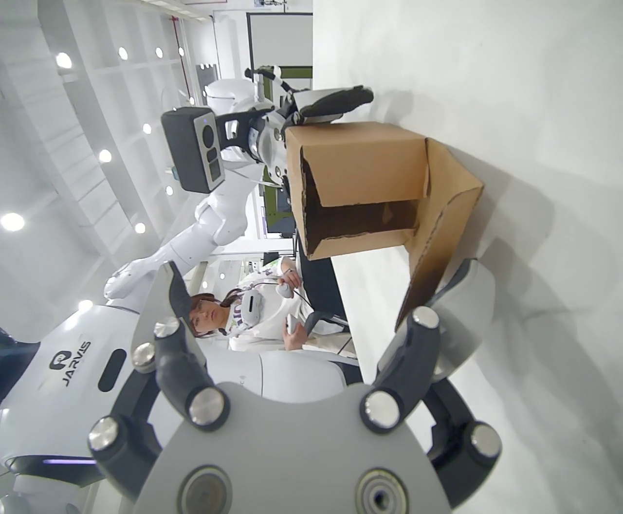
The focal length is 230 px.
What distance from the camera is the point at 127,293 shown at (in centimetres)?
51.8

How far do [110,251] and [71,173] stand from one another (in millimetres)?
1520

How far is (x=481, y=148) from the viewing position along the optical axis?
0.329 ft

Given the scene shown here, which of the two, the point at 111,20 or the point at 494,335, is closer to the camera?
the point at 494,335

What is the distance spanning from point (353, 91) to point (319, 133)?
0.044m

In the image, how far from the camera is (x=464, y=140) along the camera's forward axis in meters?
0.111

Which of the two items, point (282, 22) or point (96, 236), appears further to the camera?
point (96, 236)

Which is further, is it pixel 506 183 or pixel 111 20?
pixel 111 20

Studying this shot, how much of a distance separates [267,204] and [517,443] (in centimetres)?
115.2

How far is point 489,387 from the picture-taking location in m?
0.103

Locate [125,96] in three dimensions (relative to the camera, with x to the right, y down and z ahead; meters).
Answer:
(-3.709, -2.997, 4.464)

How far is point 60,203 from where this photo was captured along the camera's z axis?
12.056 ft

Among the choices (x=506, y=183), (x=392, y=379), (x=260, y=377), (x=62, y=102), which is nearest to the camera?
(x=392, y=379)

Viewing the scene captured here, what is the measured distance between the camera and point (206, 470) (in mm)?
44

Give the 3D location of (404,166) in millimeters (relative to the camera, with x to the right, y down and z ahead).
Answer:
(57, -45, 133)

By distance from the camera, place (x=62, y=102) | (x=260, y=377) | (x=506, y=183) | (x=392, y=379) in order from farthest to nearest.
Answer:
(x=62, y=102), (x=260, y=377), (x=506, y=183), (x=392, y=379)

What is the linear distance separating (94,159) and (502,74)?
236.41 inches

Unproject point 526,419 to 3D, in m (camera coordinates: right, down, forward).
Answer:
(0.089, 0.072, 0.082)

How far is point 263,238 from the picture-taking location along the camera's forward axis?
604.6 centimetres

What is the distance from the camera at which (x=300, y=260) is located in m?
0.895

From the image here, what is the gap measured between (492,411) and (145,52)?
24.256 feet

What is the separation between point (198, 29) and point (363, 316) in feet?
26.911

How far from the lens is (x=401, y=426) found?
53 millimetres
